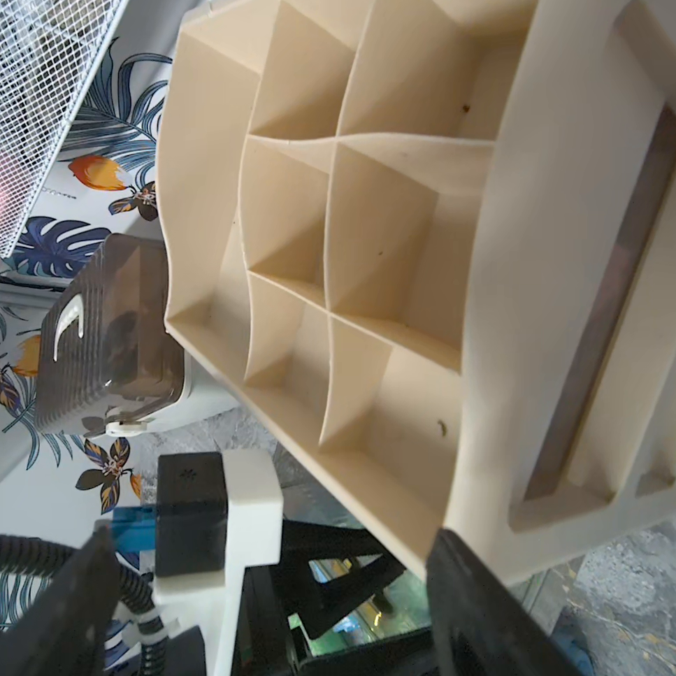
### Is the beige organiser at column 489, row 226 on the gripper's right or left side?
Right.

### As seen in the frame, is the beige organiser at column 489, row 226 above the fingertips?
Yes.

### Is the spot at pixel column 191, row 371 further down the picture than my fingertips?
No.

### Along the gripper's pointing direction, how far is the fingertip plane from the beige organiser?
30 millimeters.

